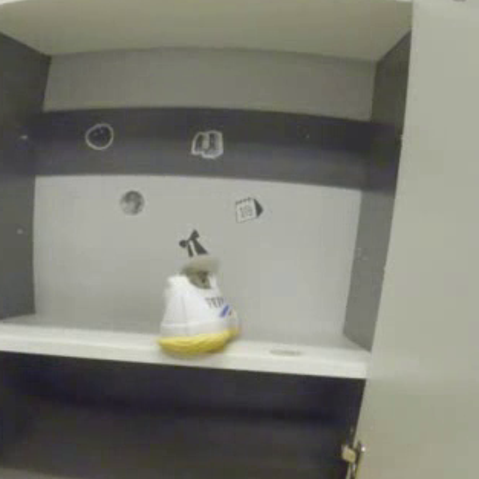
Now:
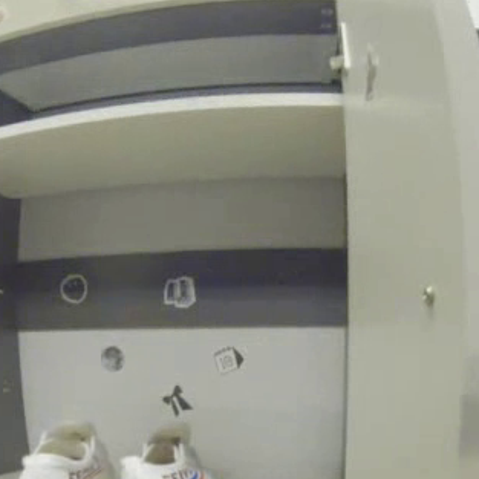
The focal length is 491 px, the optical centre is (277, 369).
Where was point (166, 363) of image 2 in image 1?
[185, 209]
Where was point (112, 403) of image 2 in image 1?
[126, 245]
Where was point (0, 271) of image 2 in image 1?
[26, 118]
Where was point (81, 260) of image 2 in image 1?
[110, 112]
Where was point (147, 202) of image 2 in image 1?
[183, 63]
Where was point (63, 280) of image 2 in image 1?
[90, 128]
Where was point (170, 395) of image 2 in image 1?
[187, 239]
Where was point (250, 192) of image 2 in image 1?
[286, 63]
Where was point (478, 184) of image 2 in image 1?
out of view
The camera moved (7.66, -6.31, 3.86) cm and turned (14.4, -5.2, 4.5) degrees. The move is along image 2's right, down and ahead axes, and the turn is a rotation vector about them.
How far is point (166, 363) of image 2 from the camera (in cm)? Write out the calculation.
In image 1: (185, 209)
Lens distortion: too large to triangulate
Depth by eye ≈ 69.1 cm
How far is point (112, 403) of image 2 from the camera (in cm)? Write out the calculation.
In image 1: (126, 245)
Lens distortion: too large to triangulate
Depth by eye ≈ 70.1 cm
